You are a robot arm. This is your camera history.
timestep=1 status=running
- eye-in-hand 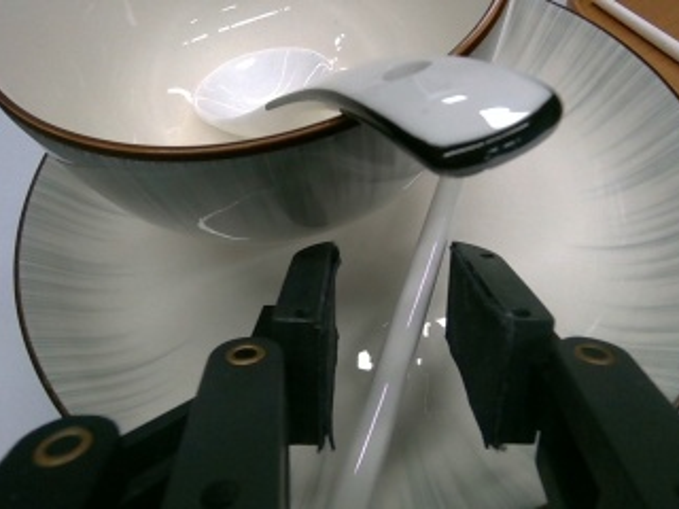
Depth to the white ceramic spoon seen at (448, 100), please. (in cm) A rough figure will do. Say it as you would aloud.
Five centimetres
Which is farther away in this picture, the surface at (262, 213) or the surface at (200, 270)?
The surface at (200, 270)
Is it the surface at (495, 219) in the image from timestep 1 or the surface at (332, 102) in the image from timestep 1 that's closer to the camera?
The surface at (332, 102) in the image from timestep 1
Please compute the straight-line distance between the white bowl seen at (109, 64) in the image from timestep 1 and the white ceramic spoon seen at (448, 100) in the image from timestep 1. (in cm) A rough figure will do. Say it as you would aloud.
Ten centimetres
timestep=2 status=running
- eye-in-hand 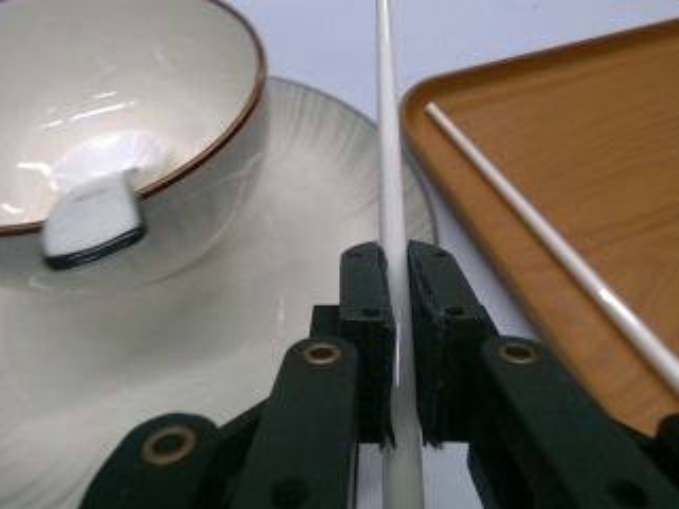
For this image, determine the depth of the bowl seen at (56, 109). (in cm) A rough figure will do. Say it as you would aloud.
Seventeen centimetres
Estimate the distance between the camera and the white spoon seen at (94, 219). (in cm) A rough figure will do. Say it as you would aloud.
Eight centimetres
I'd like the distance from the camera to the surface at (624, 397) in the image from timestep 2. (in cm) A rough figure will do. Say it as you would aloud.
Fifteen centimetres
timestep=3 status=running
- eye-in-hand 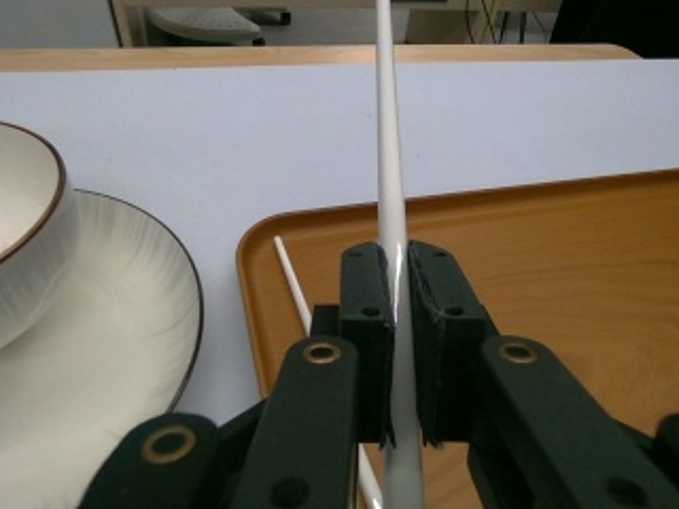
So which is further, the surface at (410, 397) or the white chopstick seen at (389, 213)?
The white chopstick seen at (389, 213)
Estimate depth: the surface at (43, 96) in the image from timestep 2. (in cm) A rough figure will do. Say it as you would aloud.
Sixteen centimetres
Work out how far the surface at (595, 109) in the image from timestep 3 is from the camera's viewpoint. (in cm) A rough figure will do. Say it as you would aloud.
Forty-three centimetres
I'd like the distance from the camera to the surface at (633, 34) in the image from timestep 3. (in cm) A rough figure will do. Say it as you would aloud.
One hundred fifteen centimetres
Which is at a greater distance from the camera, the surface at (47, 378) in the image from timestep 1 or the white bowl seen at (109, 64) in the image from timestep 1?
The white bowl seen at (109, 64) in the image from timestep 1
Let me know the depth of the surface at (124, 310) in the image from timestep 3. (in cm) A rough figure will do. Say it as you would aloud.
Twenty-one centimetres
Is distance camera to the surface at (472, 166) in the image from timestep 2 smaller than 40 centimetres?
Yes
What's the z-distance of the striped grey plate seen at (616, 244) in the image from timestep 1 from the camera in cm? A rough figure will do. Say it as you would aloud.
Twelve centimetres
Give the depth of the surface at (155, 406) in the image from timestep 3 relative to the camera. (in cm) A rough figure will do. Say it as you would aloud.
Eighteen centimetres
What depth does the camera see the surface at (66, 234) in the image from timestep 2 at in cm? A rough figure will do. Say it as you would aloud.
Eight centimetres
